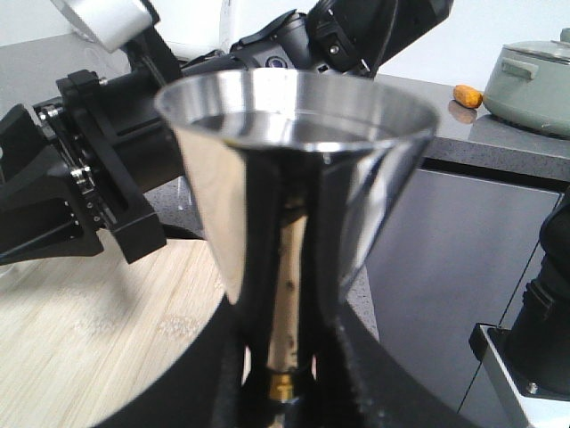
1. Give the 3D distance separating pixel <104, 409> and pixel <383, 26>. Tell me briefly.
About 24.2 centimeters.
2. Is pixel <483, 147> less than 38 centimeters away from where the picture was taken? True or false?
false
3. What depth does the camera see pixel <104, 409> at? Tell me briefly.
Close to 18.0 centimeters.
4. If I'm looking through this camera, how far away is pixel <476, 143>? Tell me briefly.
The camera is 72.5 centimeters from pixel <476, 143>.
